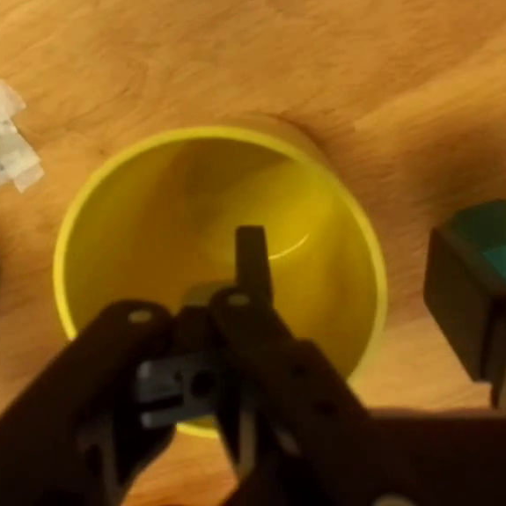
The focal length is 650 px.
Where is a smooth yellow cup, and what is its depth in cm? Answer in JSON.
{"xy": [209, 179], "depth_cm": 22.7}
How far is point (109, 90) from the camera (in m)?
0.23
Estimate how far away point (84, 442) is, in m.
0.09
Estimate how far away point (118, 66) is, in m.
0.22
